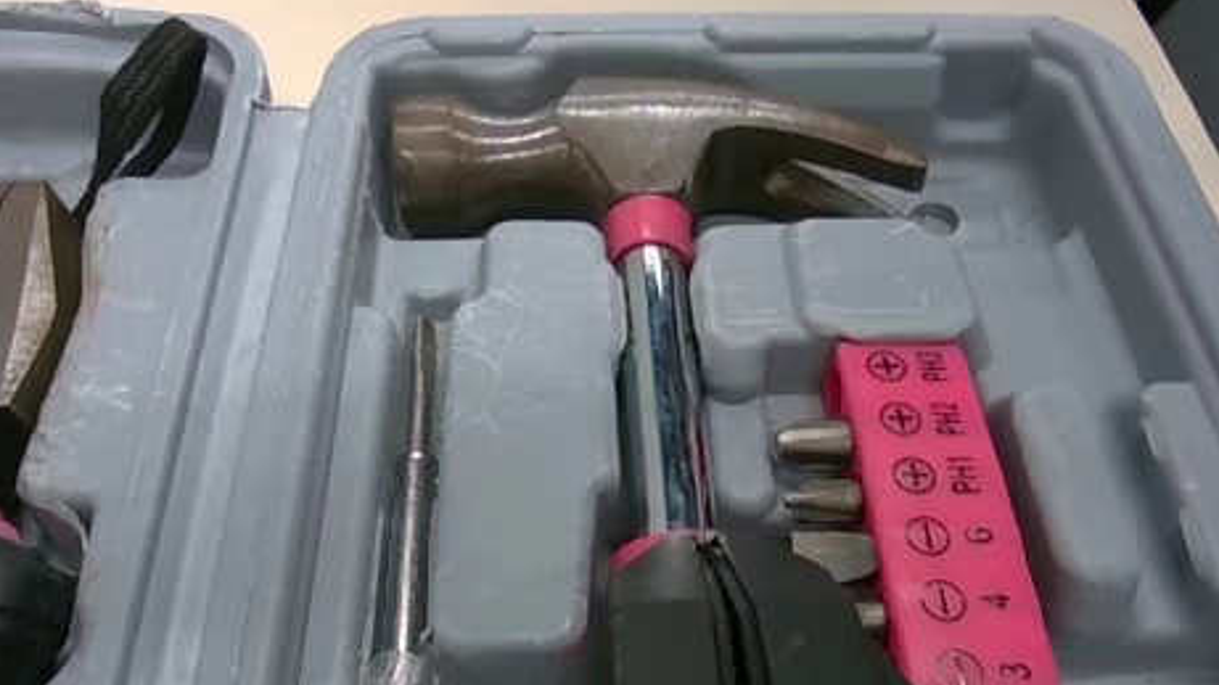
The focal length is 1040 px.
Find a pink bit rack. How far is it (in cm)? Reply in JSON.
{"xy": [929, 514], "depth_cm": 11.0}
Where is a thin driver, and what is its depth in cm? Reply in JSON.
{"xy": [411, 503], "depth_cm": 11.2}
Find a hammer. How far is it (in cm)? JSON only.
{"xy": [643, 157], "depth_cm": 14.0}
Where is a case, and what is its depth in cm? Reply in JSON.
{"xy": [1103, 80], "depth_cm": 14.9}
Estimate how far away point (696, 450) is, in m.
0.116
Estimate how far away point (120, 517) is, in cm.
10.8
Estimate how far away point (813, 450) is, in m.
0.117
